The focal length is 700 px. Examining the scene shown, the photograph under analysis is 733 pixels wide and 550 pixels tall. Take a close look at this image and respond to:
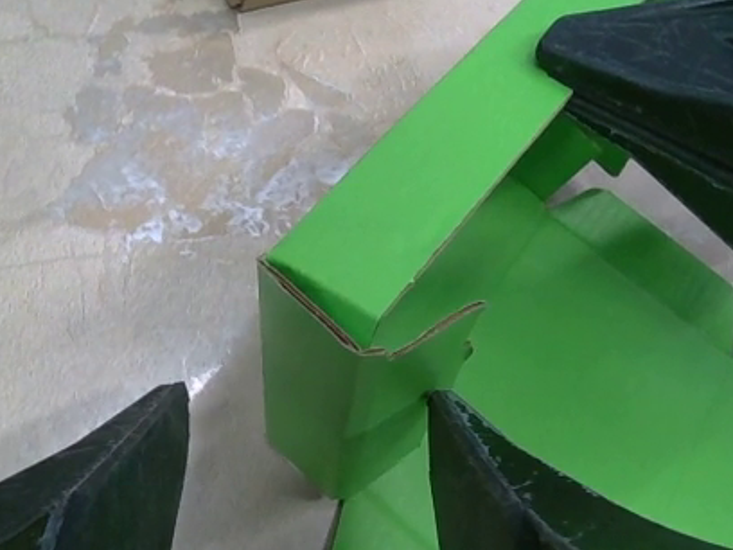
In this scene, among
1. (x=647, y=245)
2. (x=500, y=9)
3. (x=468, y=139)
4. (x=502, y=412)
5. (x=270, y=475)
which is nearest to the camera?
(x=468, y=139)

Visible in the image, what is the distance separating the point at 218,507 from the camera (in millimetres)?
169

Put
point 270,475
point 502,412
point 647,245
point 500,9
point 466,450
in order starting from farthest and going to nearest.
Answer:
1. point 500,9
2. point 647,245
3. point 502,412
4. point 270,475
5. point 466,450

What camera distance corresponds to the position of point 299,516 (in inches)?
6.90

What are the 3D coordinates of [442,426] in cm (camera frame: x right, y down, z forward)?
(1.4, 2.8, 12.9)

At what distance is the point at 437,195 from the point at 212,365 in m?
0.086

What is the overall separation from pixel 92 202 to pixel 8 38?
56 mm

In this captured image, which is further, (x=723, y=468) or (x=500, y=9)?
(x=500, y=9)

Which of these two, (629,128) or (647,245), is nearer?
(629,128)

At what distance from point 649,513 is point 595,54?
0.456 ft

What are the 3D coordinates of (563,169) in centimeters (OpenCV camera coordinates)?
(6.4, -3.4, 23.0)

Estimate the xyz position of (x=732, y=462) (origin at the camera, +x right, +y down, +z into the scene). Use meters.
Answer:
(0.118, 0.061, 0.227)

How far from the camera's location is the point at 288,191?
210 mm

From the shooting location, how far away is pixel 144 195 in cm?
19.3

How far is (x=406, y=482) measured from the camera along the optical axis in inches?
7.38

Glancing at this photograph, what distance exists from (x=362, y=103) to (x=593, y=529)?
17.8 cm

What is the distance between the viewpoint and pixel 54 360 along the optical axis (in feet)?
0.554

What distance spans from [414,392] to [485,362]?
7.2 centimetres

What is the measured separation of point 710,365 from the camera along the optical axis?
0.240 m

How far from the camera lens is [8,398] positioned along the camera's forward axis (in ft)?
0.531

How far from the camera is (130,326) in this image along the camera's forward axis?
179 millimetres

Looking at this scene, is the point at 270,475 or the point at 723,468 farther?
the point at 723,468

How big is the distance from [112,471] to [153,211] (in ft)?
0.357
